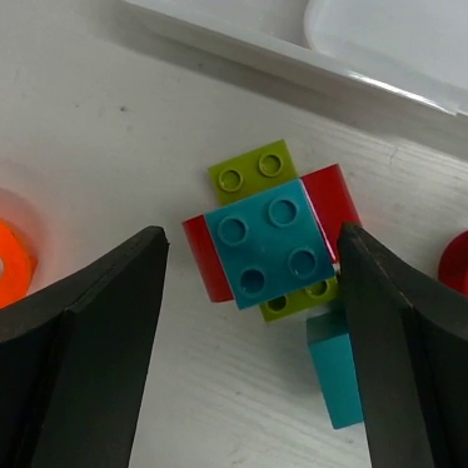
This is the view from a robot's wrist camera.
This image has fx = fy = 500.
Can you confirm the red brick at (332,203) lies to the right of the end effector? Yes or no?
Yes.
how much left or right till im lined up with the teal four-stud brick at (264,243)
Right by 0.4 centimetres.
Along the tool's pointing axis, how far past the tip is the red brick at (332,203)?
2.3 centimetres.
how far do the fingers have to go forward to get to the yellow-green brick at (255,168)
4.0 centimetres.
